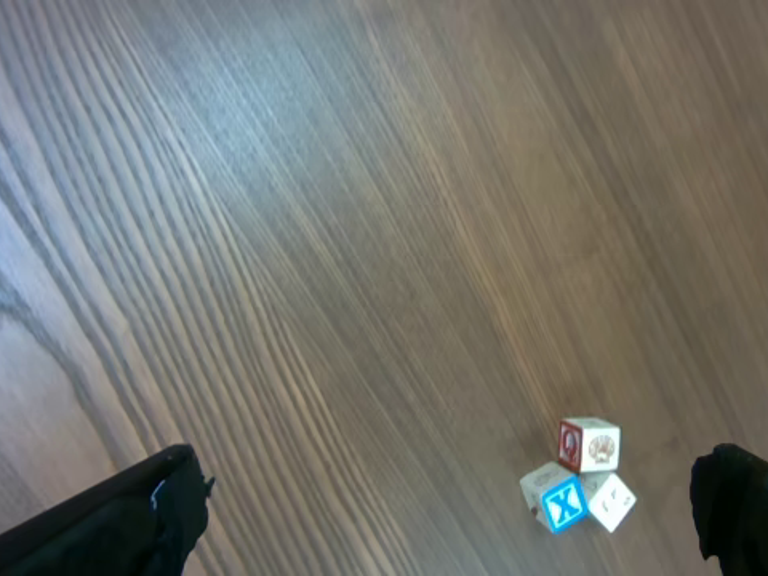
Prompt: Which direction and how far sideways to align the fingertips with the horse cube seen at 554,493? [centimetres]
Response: Right by 6.5 cm

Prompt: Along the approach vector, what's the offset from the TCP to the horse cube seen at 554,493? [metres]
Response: 0.176 m

